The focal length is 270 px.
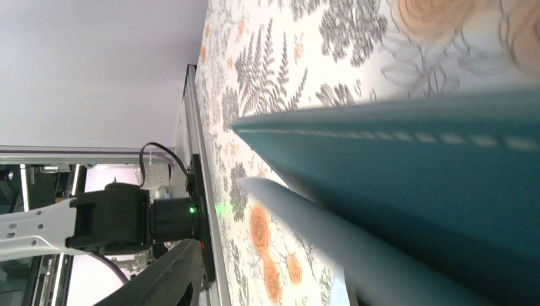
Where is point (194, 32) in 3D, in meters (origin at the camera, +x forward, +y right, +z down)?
(0.505, -0.143, -0.229)

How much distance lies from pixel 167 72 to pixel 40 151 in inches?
14.28

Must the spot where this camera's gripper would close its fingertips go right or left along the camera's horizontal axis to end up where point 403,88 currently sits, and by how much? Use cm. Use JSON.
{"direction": "right", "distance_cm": 4.7}

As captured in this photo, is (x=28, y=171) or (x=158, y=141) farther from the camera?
(x=28, y=171)

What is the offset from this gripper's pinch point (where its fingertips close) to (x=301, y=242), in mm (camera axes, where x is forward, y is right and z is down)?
(70, 16, 19)

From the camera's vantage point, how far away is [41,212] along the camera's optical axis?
32.0 centimetres

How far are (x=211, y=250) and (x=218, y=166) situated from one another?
0.366ft

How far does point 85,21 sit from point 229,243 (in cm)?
43.0

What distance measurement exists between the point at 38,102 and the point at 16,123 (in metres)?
0.08

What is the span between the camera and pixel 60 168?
0.83 meters

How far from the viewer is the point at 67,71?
49.8 cm

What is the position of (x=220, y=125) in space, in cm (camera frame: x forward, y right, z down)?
(33.4, -6.2, -3.6)

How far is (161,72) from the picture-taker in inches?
21.93

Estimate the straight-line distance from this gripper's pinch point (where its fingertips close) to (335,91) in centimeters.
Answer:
8.4

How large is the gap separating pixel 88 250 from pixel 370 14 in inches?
15.08

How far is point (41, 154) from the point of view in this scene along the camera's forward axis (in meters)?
0.62

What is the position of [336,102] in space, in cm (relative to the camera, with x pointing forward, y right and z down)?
(13.6, 3.2, -2.6)

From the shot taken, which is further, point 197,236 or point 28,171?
point 28,171

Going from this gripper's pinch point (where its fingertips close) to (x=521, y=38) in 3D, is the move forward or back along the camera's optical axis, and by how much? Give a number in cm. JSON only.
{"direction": "back", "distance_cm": 2.6}

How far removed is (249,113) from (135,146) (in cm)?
56.8

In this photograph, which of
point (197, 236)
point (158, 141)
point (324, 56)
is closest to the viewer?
point (324, 56)

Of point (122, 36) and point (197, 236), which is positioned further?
point (122, 36)

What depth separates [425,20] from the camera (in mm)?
93

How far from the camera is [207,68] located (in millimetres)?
407

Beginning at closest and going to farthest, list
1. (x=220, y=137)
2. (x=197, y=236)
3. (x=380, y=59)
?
1. (x=380, y=59)
2. (x=220, y=137)
3. (x=197, y=236)

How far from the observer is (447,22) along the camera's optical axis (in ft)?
0.28

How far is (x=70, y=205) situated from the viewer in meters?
0.33
